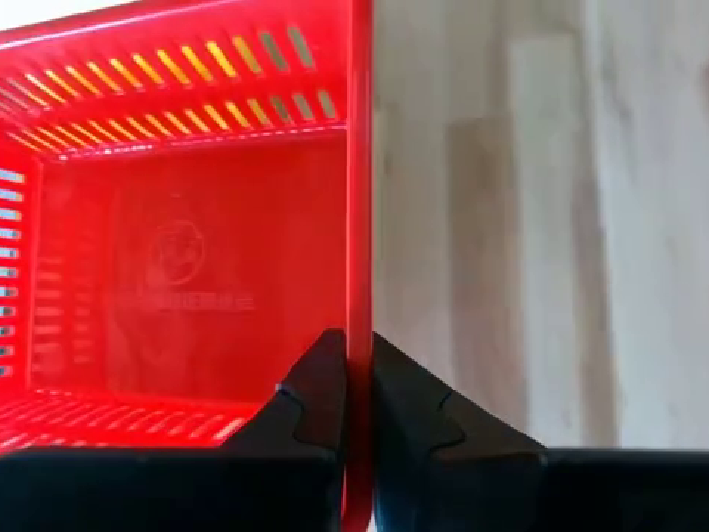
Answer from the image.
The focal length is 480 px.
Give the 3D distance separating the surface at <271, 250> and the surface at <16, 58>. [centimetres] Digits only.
10.5

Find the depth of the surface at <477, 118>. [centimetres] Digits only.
31.9

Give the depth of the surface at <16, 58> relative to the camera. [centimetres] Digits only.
14.4

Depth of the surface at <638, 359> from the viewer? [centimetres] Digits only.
26.7

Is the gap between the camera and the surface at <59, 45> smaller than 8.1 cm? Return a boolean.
false

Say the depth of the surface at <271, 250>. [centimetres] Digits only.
18.4

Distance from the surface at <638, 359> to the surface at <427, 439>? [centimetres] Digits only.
25.1

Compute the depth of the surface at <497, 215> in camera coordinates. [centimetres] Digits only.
30.5

